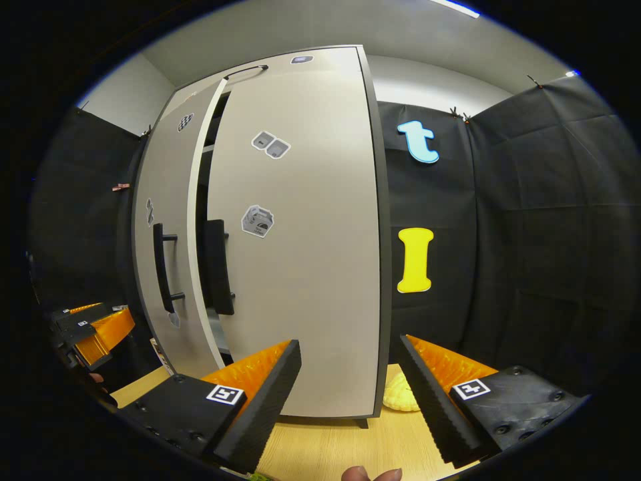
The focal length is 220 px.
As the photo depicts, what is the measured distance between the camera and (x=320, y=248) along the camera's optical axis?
0.296m

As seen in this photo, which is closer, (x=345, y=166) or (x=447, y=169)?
(x=345, y=166)

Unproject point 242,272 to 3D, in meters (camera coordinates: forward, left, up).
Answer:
(0.306, 0.119, -0.054)

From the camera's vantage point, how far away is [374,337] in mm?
293

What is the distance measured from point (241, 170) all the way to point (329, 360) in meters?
0.374

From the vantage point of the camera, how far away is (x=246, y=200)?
305 mm

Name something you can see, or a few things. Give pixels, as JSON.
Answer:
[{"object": "tabletop", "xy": [328, 447]}]

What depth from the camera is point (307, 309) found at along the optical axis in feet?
0.983

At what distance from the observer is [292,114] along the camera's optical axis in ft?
0.977

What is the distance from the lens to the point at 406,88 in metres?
0.953

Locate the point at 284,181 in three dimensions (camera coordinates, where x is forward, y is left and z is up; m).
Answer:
(0.299, 0.054, 0.097)

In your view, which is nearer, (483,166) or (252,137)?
(252,137)

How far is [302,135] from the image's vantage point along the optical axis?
296 mm

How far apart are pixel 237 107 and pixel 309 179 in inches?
9.32

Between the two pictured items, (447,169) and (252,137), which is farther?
(447,169)

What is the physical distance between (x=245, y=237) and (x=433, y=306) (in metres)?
0.911

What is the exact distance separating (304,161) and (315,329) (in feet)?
0.936

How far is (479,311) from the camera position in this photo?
76.5 cm
